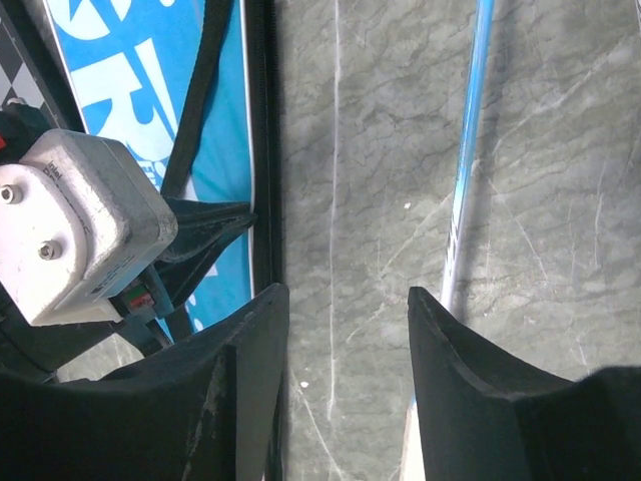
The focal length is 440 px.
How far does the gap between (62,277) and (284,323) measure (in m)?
0.065

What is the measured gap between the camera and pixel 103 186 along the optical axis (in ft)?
0.422

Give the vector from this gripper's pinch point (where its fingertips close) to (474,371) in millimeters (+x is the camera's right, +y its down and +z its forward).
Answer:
(17, 5, -76)

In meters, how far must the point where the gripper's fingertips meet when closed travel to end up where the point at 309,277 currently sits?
0.151

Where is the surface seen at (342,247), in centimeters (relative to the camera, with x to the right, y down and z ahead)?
(1.4, 0.4, 27.5)

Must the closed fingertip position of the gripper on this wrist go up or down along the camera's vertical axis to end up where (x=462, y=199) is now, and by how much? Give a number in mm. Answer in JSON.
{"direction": "up", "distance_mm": 37}

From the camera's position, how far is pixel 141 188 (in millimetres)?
143

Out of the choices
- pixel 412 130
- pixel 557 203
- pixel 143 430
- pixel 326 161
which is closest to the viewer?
pixel 143 430

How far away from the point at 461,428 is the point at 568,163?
165 millimetres

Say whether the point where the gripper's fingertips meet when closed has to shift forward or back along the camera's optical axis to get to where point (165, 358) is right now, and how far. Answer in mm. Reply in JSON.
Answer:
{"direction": "back", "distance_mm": 63}

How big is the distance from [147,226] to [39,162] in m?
0.032

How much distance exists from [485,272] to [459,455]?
0.172 metres

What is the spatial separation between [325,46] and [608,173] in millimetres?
158

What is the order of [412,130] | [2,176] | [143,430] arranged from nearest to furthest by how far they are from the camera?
[143,430], [2,176], [412,130]

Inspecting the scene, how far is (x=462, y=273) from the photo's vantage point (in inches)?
9.13

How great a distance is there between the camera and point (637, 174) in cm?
17.1

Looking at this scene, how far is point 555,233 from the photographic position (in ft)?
0.649

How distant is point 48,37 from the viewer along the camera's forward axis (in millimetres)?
388

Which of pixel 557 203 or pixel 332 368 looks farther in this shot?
pixel 332 368

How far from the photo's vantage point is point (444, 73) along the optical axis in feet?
0.677

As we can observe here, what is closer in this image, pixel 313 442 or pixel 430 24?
pixel 430 24

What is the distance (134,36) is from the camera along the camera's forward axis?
312mm

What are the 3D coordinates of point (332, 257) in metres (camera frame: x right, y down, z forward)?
(0.008, 0.011, 0.282)

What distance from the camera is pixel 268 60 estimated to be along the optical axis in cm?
26.3

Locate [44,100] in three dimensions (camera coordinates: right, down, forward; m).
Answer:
(-0.229, -0.117, 0.384)

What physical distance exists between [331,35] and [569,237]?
162 mm
